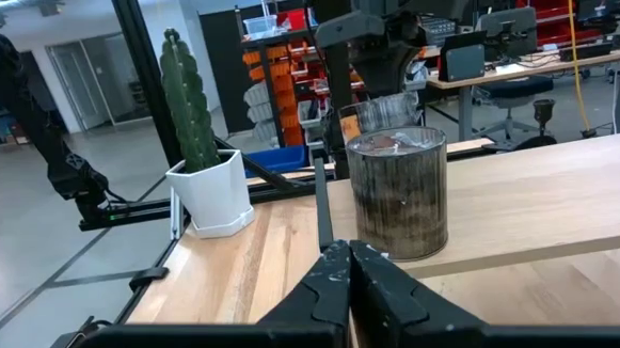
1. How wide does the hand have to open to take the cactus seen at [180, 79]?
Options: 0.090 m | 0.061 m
0.061 m
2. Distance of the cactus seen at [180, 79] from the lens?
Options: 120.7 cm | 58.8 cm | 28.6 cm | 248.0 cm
58.8 cm
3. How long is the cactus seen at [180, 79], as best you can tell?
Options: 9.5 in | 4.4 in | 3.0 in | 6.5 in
9.5 in
